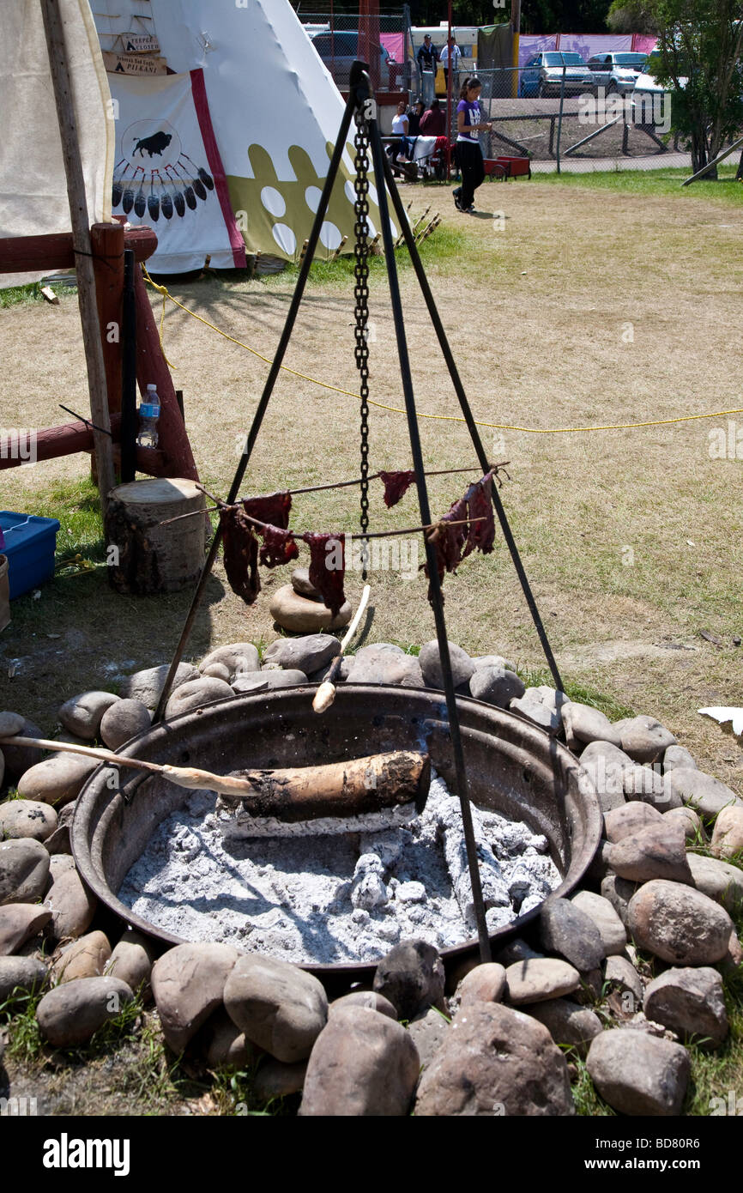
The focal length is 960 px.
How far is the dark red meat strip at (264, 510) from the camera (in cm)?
297.3
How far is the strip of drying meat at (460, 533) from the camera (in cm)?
262.5
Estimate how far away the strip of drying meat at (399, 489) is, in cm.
325.8
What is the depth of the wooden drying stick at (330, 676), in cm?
293.8
